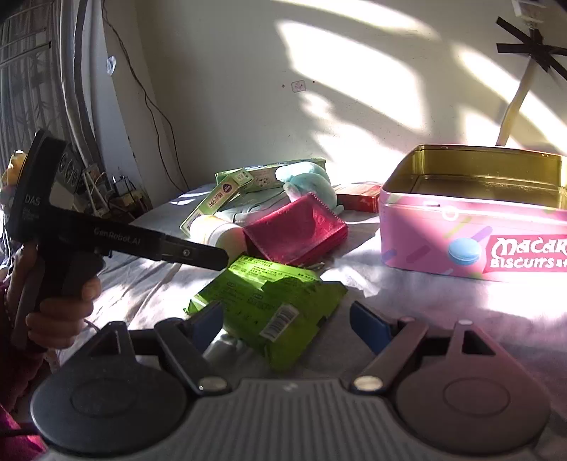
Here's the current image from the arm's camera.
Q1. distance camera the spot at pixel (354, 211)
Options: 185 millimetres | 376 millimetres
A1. 376 millimetres

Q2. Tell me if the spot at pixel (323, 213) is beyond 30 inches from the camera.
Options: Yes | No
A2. No

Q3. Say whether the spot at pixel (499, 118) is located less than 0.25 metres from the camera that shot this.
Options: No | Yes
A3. No

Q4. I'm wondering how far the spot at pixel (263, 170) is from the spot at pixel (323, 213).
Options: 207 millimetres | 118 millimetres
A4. 207 millimetres

